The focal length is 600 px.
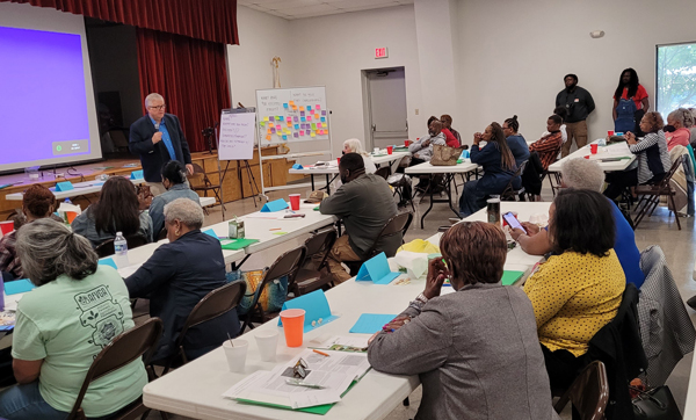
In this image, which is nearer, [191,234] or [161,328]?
[161,328]

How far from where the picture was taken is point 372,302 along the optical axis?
8.30ft

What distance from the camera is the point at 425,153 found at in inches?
350

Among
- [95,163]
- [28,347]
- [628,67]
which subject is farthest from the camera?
[628,67]

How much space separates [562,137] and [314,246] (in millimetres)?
5715

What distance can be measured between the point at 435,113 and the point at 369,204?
8.23 meters

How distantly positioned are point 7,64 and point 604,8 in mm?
9747

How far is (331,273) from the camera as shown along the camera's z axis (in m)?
4.33

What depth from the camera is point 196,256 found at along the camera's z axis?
9.37 ft

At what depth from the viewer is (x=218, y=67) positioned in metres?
10.9

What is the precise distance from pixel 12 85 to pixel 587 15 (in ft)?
31.4

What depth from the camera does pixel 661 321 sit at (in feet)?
8.10

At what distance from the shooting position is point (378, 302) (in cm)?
252

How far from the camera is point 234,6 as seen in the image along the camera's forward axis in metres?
10.8

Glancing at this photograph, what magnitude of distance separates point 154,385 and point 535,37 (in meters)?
11.3

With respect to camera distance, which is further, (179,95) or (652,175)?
(179,95)

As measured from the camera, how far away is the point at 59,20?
779 cm

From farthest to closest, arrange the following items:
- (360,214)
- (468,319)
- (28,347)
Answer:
(360,214) → (28,347) → (468,319)

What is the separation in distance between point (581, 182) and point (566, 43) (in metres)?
8.88

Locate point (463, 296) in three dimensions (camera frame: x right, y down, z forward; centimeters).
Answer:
(32, 24, 170)

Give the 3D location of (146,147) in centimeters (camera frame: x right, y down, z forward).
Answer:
(-204, -63, 613)

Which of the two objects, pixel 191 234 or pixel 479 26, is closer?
pixel 191 234

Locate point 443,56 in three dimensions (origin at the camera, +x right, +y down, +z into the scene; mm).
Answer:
(1893, -3040, 11961)
